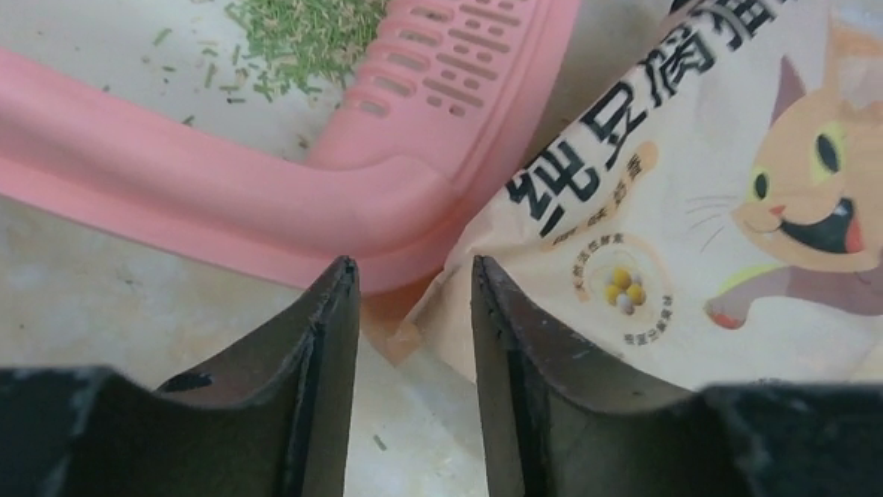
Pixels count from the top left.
Input: The cat-print litter bag @ (695,226) stays where it is. Does the litter box @ (96,188) need to be moved left or right to reach it?
Output: right
Input: Is 10 centimetres of forward travel enough to carry the fingertips beyond the point where they line up with the litter box @ (96,188)?
Output: yes
Input: Would a 2 centimetres advance of the gripper leave its fingertips short of the spot where they're even with the cat-print litter bag @ (695,226)?
Output: yes
